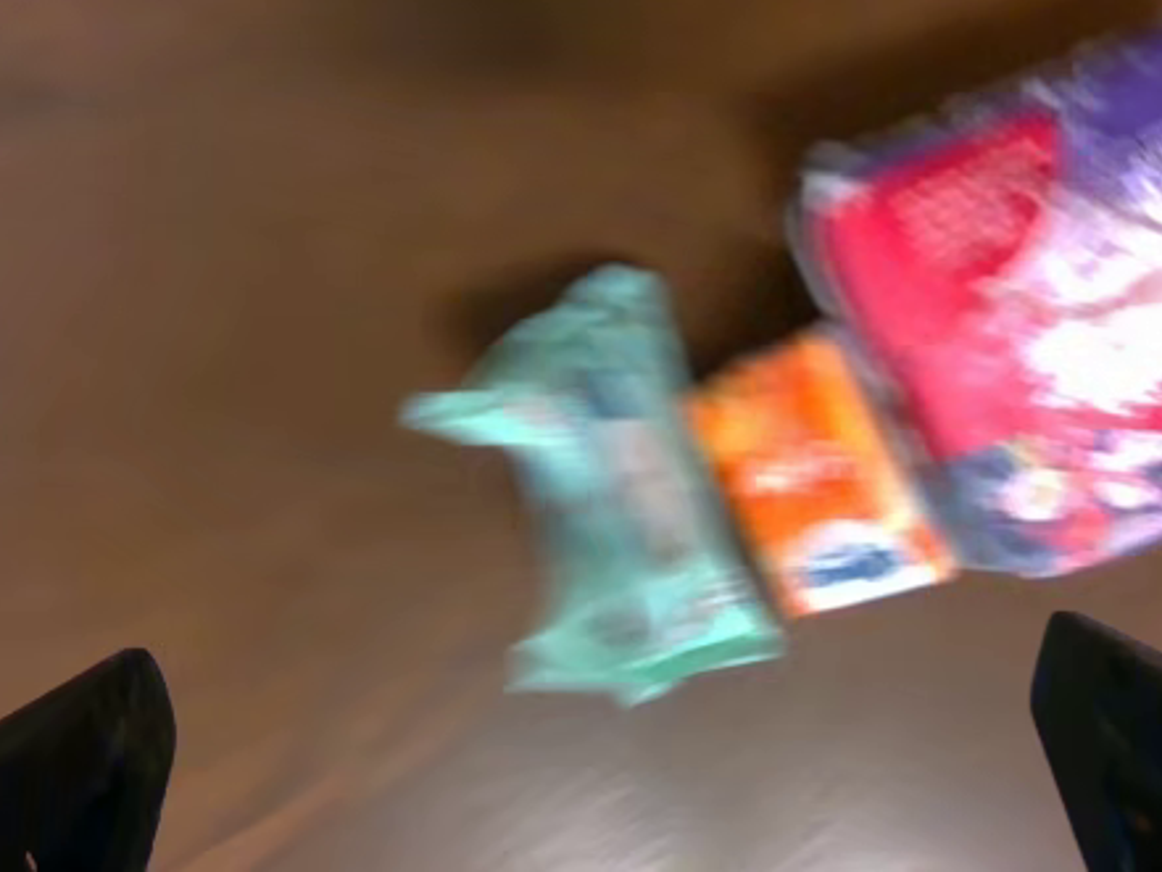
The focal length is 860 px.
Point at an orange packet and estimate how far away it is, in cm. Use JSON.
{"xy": [818, 486], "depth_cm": 24.6}
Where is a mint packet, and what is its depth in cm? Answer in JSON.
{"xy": [567, 399], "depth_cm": 25.1}
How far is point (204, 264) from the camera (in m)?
0.30
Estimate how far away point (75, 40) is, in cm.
30.3
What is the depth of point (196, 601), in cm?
29.5
